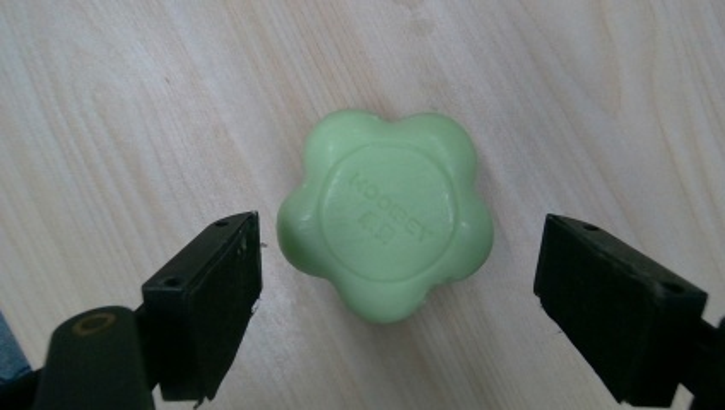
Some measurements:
Operator: is point (341, 316) behind the pale green flower-shaped soap at (387, 212) depth-wise
(Y/N)
Robot: Y
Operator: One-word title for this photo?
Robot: Flower
Operator: Given point (366, 166) and point (308, 380), return the one closer to the camera.
Robot: Point (366, 166) is the nearer one.
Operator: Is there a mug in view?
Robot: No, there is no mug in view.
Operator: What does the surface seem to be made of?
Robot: Light-coloured wood
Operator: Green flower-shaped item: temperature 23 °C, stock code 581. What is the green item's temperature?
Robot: 23 °C
